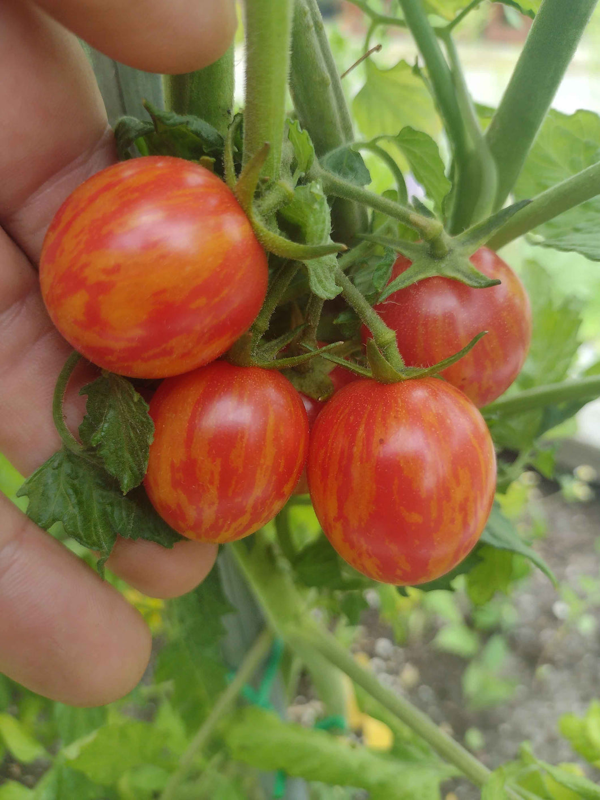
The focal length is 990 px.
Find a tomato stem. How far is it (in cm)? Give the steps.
Position in the image: (381, 205)
Edge pixels: (311, 171), (442, 235)
Size in pixels = sqrt((442 - 311)^2 + (235 - 171)^2) = 146 px
Actual size ≈ 2.4 cm
Depth = focal length * actual size / size in pixels = 990 * 2.4 / 146 = 16.3 cm
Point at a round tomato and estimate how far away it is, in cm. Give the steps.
Position in the image: (152, 267)
Edge pixels: (40, 273), (265, 261)
Size in pixels = sqrt((265 - 40)^2 + (273 - 261)^2) = 225 px
Actual size ≈ 3.5 cm
Depth = focal length * actual size / size in pixels = 990 * 3.5 / 225 = 15.4 cm
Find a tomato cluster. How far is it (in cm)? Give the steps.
Position in the image: (252, 420)
Edge pixels: (48, 232), (488, 509)
Size in pixels = sqrt((488 - 48)^2 + (509 - 232)^2) = 520 px
Actual size ≈ 8.7 cm
Depth = focal length * actual size / size in pixels = 990 * 8.7 / 520 = 16.6 cm
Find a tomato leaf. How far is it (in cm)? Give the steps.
Position in the image: (329, 758)
Edge pixels: (226, 731), (437, 786)
Size in pixels = sqrt((437 - 226)^2 + (786 - 731)^2) = 218 px
Actual size ≈ 5.1 cm
Depth = focal length * actual size / size in pixels = 990 * 5.1 / 218 = 23.2 cm
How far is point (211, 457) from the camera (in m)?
0.166
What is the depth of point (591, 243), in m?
0.190
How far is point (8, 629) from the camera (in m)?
0.193
